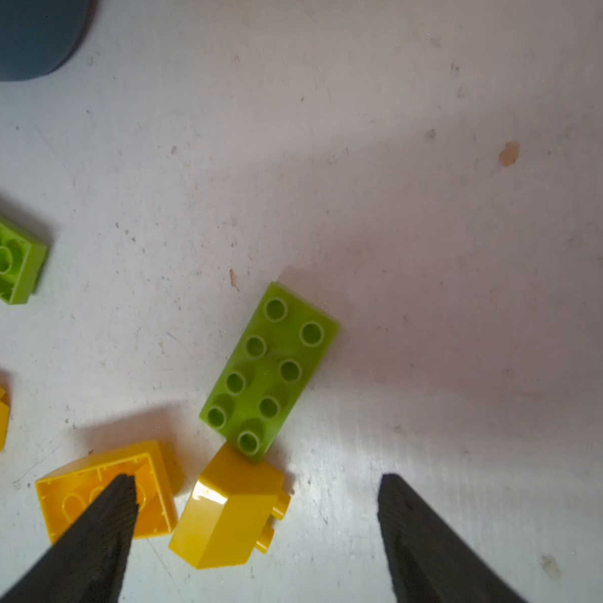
Operator: in the photo, which way should the gripper shift sideways to get out of the way of the teal container near x=5, y=40?
Robot: right
Operator: Which side of the teal container near x=5, y=40 is the yellow lego near x=236, y=495 on in the image, left or right?
Robot: right
Operator: Which vertical direction in image space increases the gripper's clearance from the yellow lego near x=236, y=495?
Robot: up
Operator: Is the green brick near x=290, y=333 on the left-hand side of the gripper? True or false?
Robot: false
Operator: Should the teal container near x=5, y=40 go down or up in the frame in order to reach the green brick near x=290, y=333?
Robot: down
